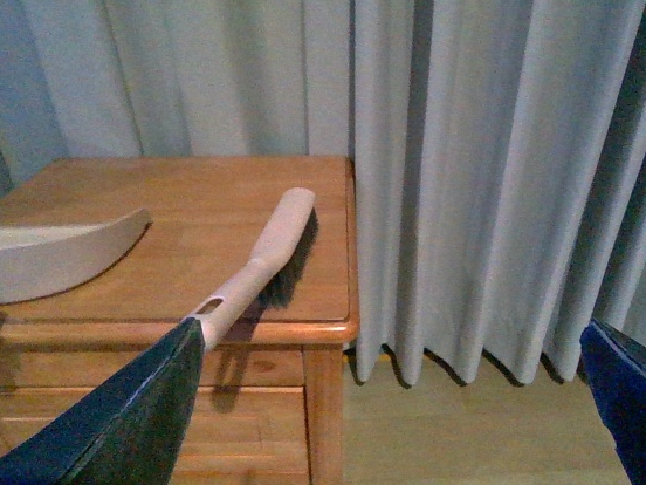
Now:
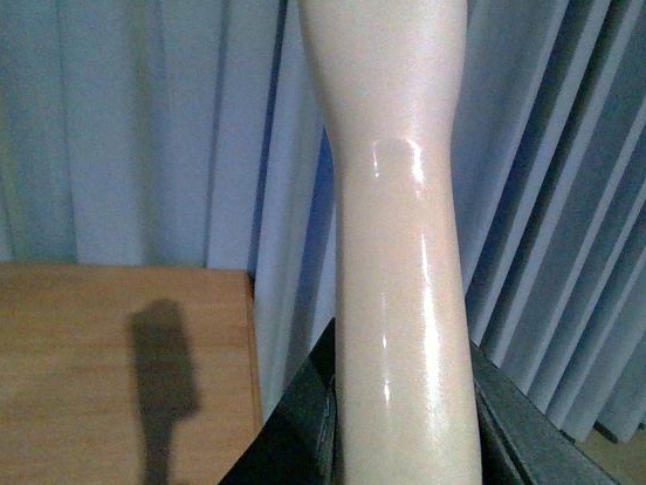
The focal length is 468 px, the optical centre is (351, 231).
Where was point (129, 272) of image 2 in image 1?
[236, 160]
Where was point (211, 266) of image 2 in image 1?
[312, 153]
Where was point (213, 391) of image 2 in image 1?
[308, 243]
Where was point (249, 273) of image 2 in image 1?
[350, 157]
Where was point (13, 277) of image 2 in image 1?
[140, 166]
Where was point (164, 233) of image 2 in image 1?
[265, 120]
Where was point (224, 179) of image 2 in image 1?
[314, 52]
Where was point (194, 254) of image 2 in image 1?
[296, 141]
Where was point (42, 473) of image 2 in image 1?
[153, 293]
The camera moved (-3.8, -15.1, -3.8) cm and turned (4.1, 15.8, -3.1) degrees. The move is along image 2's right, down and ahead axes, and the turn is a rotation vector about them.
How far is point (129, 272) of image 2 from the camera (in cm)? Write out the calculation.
In image 1: (236, 160)
Lens distortion: small
Corrected for the turn = (236, 160) rotated by (-4.1, -15.8, 3.1) degrees = (91, 178)
Disparity in y = 178 - 272 = -94 px
Pixels from centre = 178 - 231 = -53 px
Depth = (focal length * move down - pixels from centre * move ahead) / disparity = (468 * (-15.1) - (-53) * (-3.8)) / (-94) = (-7066.8 - 201.4) / (-94) = -7268.2 / (-94) = 77.3 cm
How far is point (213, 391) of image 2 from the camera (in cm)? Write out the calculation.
In image 1: (308, 243)
Lens distortion: small
Corrected for the turn = (308, 243) rotated by (-4.1, -15.8, 3.1) degrees = (169, 273)
Disparity in y = 273 - 391 = -118 px
Pixels from centre = 273 - 231 = 42 px
Depth = (focal length * move down - pixels from centre * move ahead) / disparity = (468 * (-15.1) - 42 * (-3.8)) / (-118) = (-7066.8 - (-159.6)) / (-118) = -6907.2 / (-118) = 58.5 cm
